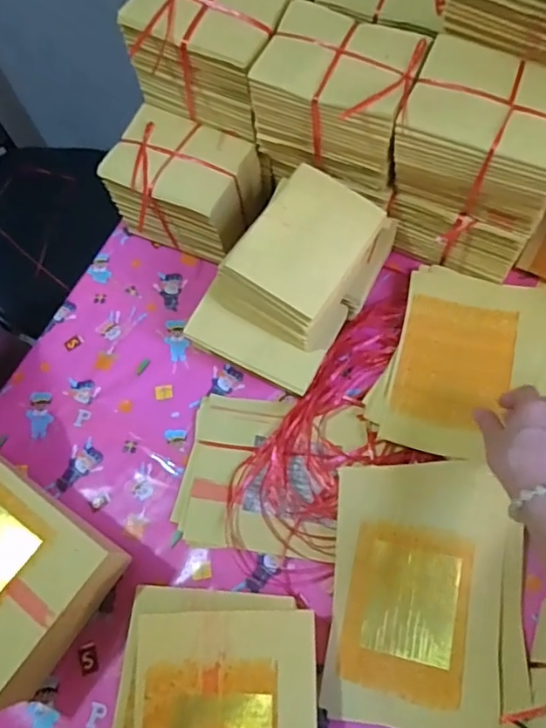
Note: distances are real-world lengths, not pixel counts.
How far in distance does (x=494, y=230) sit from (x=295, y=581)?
0.448 m

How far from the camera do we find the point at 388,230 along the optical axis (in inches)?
26.91

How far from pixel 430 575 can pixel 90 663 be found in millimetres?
360

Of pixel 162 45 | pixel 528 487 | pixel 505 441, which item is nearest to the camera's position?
pixel 528 487

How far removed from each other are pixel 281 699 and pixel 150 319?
0.457m

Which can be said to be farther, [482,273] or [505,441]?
[482,273]

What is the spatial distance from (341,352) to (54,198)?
806 mm

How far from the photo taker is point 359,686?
1.885 feet

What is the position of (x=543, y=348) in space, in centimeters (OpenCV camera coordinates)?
(31.3, -1.8, 65.8)

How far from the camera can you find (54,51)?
4.371 ft

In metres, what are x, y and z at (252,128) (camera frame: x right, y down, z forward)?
(-0.024, -0.274, 0.655)

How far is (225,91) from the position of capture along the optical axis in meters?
0.632

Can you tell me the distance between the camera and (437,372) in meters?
0.676

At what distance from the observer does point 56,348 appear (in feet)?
2.436

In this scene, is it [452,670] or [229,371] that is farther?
[229,371]

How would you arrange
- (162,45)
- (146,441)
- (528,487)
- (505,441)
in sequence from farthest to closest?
1. (146,441)
2. (162,45)
3. (505,441)
4. (528,487)

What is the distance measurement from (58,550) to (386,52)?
581 millimetres

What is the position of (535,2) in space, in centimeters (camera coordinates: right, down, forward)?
(22.9, -31.5, 48.3)

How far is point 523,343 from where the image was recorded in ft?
2.197

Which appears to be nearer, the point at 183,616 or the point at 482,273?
the point at 183,616

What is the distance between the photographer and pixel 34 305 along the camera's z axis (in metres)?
1.119

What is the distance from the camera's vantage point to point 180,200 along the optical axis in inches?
30.41

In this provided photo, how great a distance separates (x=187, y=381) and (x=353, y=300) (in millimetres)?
228
